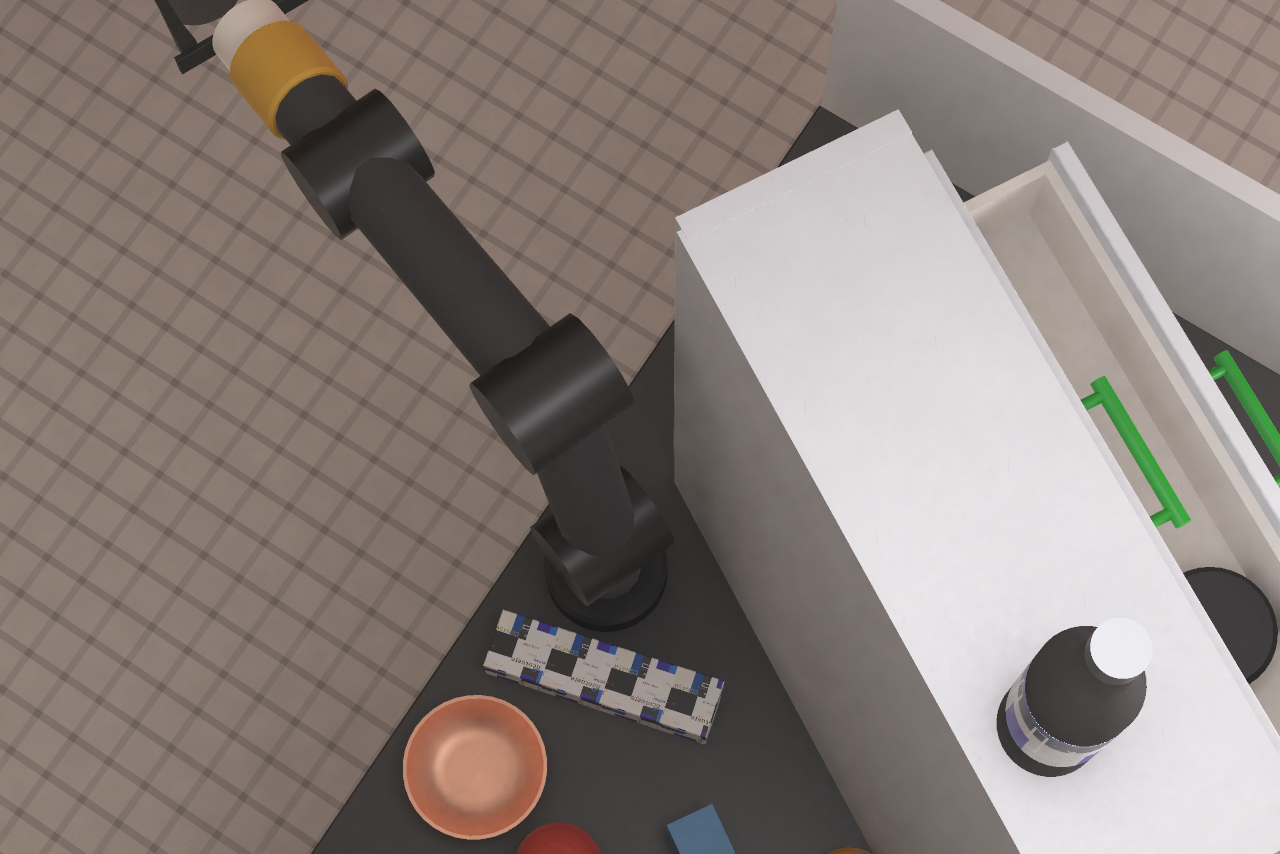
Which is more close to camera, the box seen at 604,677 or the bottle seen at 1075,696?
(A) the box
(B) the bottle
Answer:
(B) the bottle
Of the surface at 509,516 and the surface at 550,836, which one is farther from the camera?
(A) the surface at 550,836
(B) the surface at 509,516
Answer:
(B) the surface at 509,516
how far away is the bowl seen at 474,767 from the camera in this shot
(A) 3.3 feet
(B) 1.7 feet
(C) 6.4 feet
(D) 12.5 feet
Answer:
(C) 6.4 feet
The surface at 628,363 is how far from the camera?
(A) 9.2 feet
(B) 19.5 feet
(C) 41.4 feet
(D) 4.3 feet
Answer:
(A) 9.2 feet
